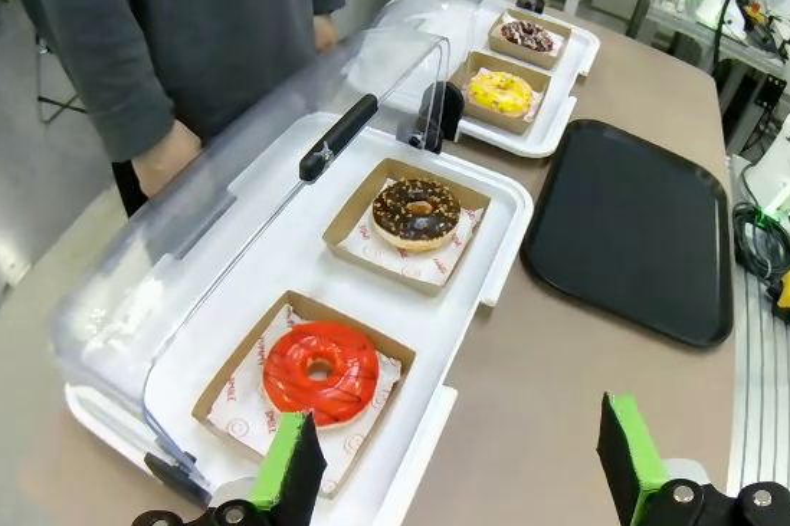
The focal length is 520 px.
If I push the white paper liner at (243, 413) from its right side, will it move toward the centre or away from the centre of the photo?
Away from the centre
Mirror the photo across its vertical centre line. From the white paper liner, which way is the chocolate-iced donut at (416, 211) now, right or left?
Left
